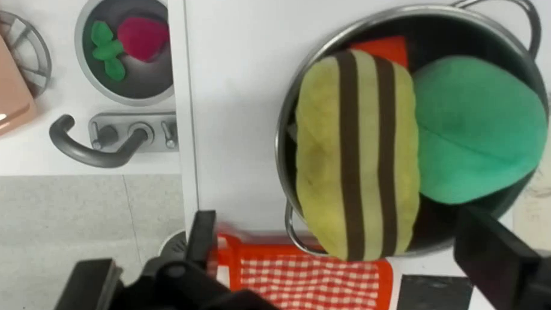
point <2, 224> vs point <334, 214>, which is further away point <2, 224>
I need to know if the green plush toy seen at <479, 131> is closer than 10 centimetres to the camera. no
Need depth of the silver pot seen at <439, 35> from the camera. (in centimeters) A rough figure will do. about 21 centimetres
Could you estimate how far point <450, 262> is from the camera in centimeters? A rough figure will do. about 28 centimetres
Next: point <421, 39> or point <33, 106>, which is closer to the camera? point <421, 39>
What distance separates point <194, 50> from the camera in centimeters? A rough figure will do. about 24 centimetres
